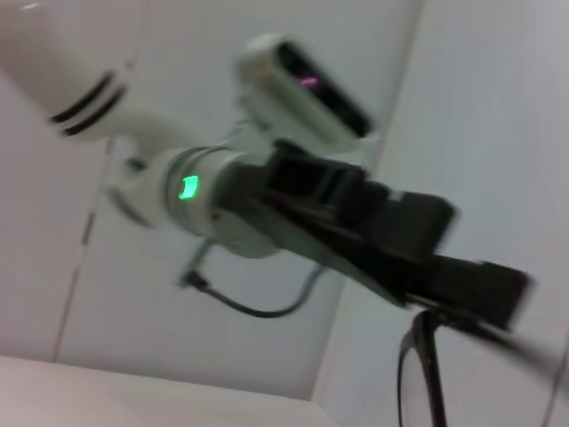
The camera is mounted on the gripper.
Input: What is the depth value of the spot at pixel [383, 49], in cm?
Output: 83.1
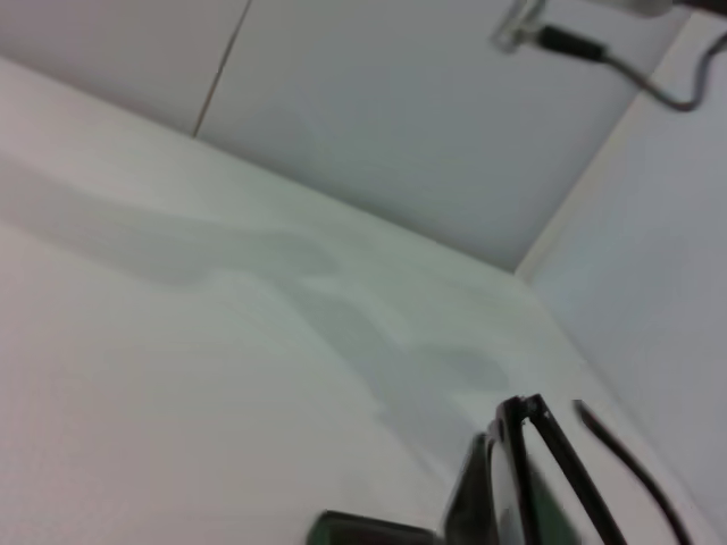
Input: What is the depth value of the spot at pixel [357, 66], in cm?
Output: 59.8
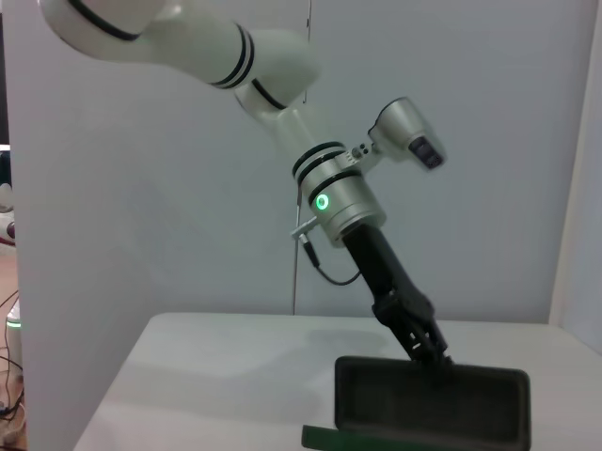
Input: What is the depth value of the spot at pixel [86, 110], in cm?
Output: 73.3
